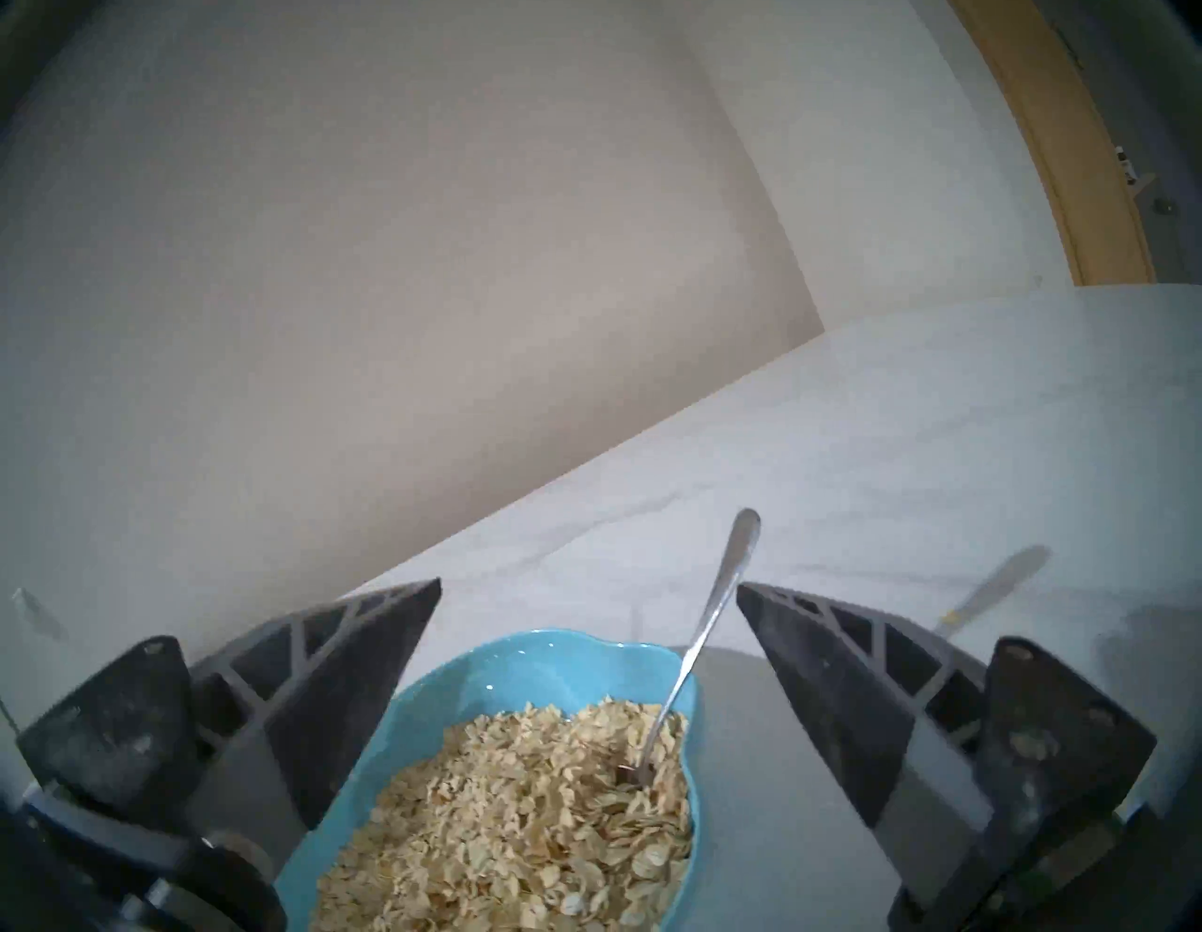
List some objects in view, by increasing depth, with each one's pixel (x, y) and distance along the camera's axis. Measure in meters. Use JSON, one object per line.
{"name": "rolled oats", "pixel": [523, 820], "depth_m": 0.171}
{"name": "blue bowl", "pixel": [571, 671], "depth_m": 0.249}

